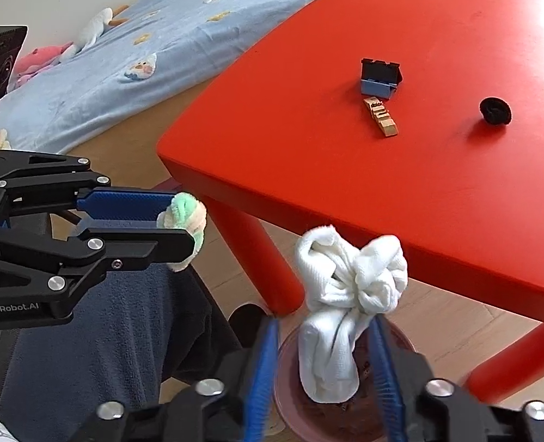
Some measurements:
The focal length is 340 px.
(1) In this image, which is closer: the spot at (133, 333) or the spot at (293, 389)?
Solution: The spot at (133, 333), by the look of it.
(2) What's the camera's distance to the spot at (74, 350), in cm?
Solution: The camera is 21.7 centimetres from the spot at (74, 350).
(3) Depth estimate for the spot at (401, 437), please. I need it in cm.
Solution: About 5.9 centimetres from the camera.
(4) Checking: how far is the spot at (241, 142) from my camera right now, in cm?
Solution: Around 32.0 centimetres.
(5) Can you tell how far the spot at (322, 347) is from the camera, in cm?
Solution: That's 11.9 centimetres.
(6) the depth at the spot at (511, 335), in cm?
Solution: The camera is 52.0 centimetres from the spot at (511, 335).
